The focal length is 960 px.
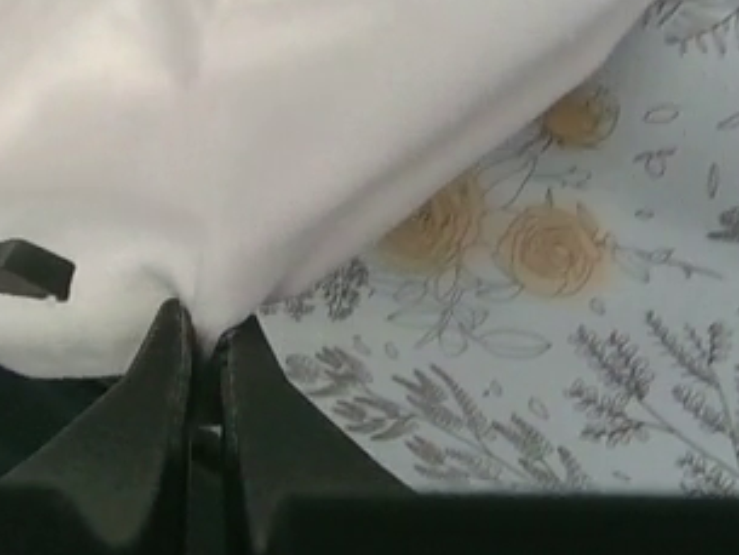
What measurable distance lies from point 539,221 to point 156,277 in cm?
15.5

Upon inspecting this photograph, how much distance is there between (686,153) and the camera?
26.6 centimetres

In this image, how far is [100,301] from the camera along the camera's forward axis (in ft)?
0.52

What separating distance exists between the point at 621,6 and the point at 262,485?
170mm

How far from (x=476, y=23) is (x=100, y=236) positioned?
10.1 cm

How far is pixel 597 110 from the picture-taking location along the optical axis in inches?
10.69

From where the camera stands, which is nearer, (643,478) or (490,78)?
(490,78)

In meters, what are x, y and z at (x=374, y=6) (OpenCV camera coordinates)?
(0.001, -0.064, 0.221)

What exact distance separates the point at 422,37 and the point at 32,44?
9.0 cm

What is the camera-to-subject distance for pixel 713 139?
10.34 inches

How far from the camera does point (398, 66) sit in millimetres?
214

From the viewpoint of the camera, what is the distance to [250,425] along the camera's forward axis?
9.5 centimetres

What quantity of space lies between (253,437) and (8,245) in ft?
0.32

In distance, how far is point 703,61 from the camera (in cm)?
25.9

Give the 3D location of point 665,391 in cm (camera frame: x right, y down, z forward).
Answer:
(8.1, 3.1, 28.3)

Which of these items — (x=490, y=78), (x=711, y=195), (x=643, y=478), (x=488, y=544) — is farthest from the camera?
(x=643, y=478)

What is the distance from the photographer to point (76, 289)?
0.522 feet

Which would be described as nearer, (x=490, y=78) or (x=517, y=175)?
(x=490, y=78)

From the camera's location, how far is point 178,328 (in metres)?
0.13

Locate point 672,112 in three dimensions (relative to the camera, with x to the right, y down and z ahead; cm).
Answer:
(7.9, -4.4, 26.5)

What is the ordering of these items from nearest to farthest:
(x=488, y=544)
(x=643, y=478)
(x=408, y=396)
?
(x=488, y=544), (x=643, y=478), (x=408, y=396)

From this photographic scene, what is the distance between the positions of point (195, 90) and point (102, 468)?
14.9 centimetres
